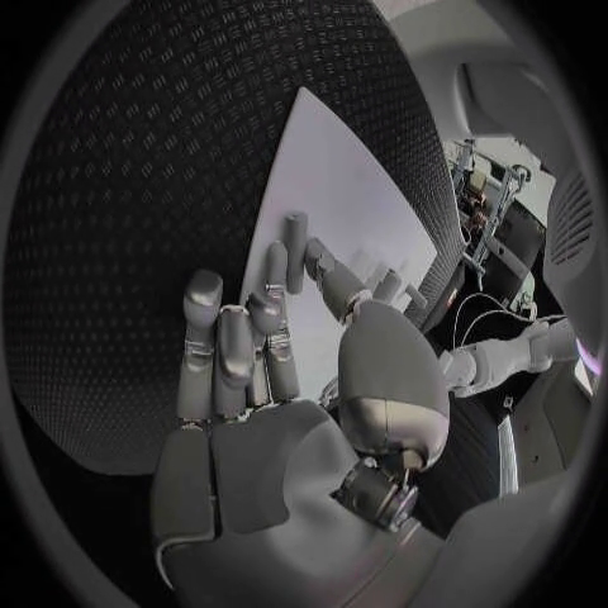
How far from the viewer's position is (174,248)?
8.9cm

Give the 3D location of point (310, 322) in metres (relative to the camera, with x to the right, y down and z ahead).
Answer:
(0.013, 0.018, 0.194)

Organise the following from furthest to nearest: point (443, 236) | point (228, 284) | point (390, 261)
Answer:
point (443, 236) → point (390, 261) → point (228, 284)

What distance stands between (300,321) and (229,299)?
81 millimetres

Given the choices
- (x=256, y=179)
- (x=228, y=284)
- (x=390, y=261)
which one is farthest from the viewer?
(x=390, y=261)

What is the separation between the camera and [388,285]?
18.2 cm

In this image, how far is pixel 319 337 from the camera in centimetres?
22.1

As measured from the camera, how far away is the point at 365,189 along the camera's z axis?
132 millimetres

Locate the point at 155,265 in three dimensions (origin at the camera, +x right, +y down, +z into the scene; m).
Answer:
(-0.095, -0.020, 0.086)

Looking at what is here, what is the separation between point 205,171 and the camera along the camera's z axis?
0.254 ft

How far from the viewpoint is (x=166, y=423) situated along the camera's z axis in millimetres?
161

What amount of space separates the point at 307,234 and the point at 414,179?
0.162 metres

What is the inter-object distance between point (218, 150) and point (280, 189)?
0.144 ft

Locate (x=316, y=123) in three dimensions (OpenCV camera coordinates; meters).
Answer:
(0.011, -0.093, 0.086)

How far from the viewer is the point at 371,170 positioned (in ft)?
0.408

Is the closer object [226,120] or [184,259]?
[226,120]

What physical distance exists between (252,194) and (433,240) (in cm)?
34.8

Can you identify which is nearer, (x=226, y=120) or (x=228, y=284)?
(x=226, y=120)

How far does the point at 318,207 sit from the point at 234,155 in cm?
6.7

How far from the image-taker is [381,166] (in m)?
0.129

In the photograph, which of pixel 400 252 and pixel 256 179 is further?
pixel 400 252

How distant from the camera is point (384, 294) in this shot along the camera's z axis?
0.612 feet

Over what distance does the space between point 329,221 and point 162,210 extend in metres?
0.121
